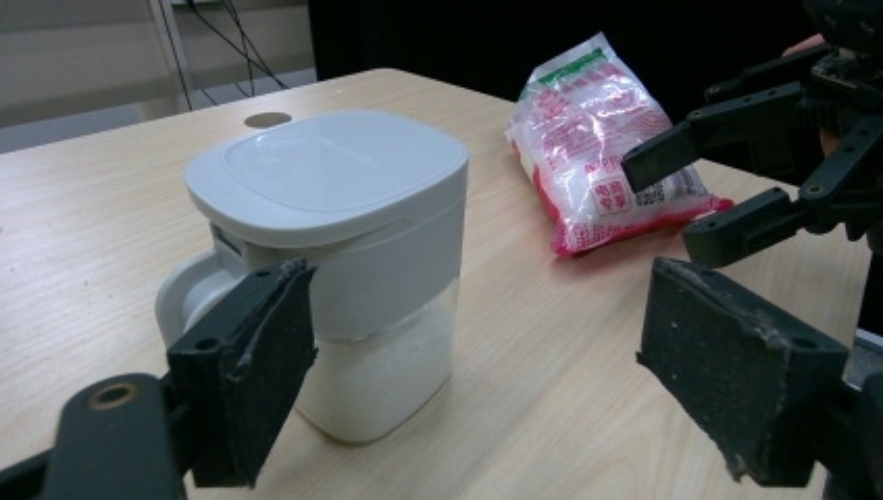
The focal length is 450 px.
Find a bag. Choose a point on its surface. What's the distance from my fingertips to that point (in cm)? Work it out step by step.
Where the fingertips would meet: at (480, 280), depth ≈ 11.4 cm
Bag: at (607, 146), depth ≈ 31.5 cm
Forward = object depth − fingertip depth = 31.5 − 11.4 = 20.1 cm
Right of the fingertips ≈ 10.6 cm
Down from the fingertips ≈ -8.0 cm
Straight-line distance = √(forward² + right² + down²) = √(20.1² + 10.6² + (-8.0)²) = 24.1 cm
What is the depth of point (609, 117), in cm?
33.6
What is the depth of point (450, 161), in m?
0.152
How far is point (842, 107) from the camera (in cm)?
19.6
